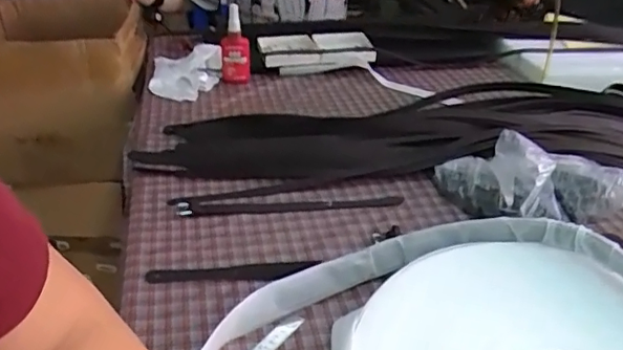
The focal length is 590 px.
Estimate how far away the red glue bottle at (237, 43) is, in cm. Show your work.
Edge pixels: (234, 3), (236, 83)
Real size ≈ 16.2 cm
Size in pixels = √((236 - 234)² + (83 - 3)²) = 80 px
Distance = focal length · real size / size in pixels = 590 · 16.2 / 80 = 119.5 cm
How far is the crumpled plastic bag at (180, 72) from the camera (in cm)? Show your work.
Edge pixels: (149, 79), (219, 79)
Real size ≈ 14.7 cm
Size in pixels = 219 - 149 = 70 px
Distance = focal length · real size / size in pixels = 590 · 14.7 / 70 = 123.9 cm
